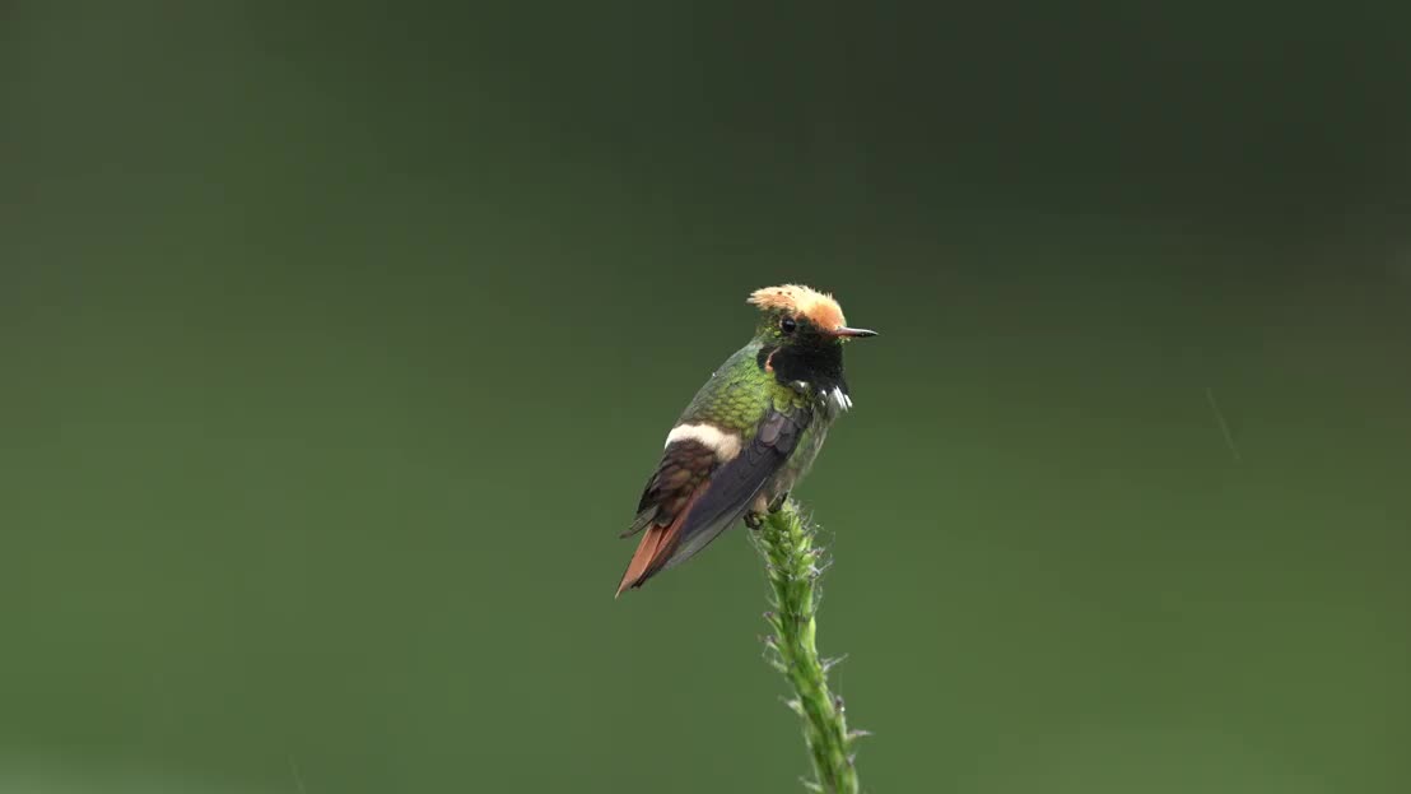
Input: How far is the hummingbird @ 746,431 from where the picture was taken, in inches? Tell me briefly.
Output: It's 16.0 inches away.
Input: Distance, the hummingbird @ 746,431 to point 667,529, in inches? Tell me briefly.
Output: Estimated: 0.9 inches.
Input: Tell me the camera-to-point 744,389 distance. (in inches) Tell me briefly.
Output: Point 744,389 sits about 16.4 inches away.
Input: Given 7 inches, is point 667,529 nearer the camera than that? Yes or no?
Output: No.
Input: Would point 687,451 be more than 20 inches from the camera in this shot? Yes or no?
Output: No.
